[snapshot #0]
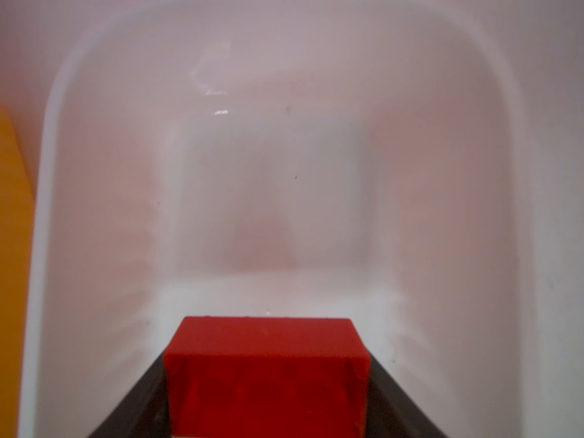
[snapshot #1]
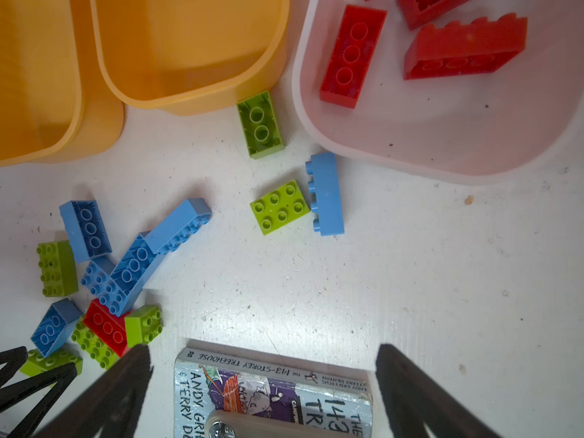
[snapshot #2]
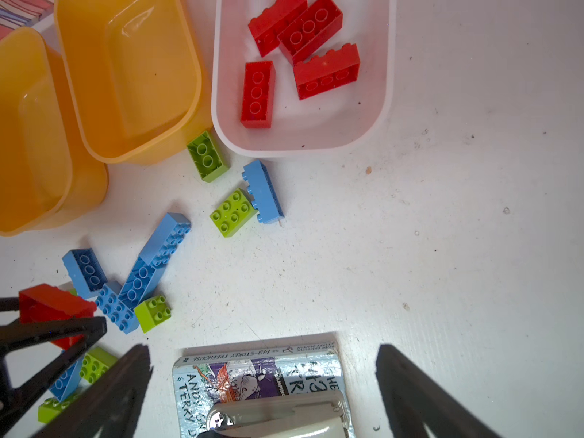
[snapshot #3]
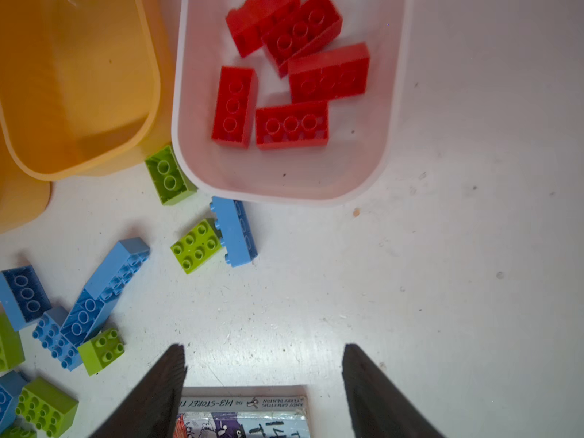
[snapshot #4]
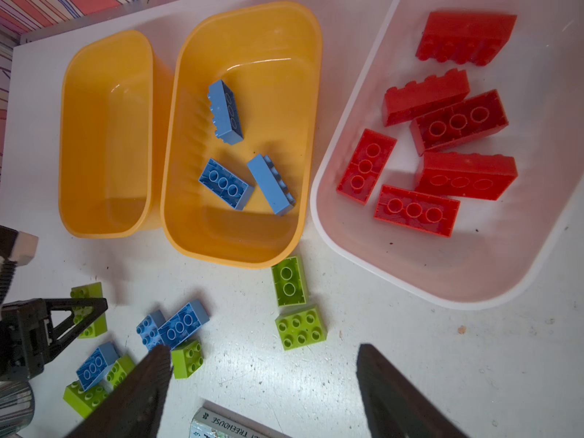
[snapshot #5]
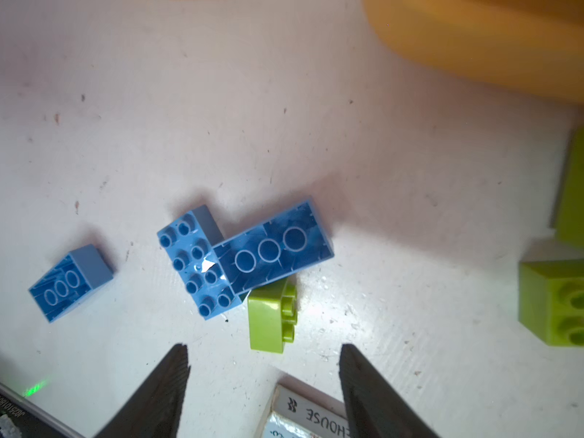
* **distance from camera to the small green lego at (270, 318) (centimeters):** 13.6
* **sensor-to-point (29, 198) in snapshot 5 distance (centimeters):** 18.2
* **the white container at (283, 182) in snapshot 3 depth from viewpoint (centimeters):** 24.1
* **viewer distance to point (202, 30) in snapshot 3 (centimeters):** 20.5
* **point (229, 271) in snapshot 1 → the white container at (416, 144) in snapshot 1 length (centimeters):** 20.7
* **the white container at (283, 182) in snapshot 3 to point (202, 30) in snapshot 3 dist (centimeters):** 14.4
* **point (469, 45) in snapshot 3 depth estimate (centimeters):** 23.0
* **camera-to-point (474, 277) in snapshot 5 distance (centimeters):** 14.7
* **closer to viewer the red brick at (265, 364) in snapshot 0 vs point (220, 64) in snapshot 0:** red brick at (265, 364) in snapshot 0
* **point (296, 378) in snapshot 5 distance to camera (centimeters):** 17.8
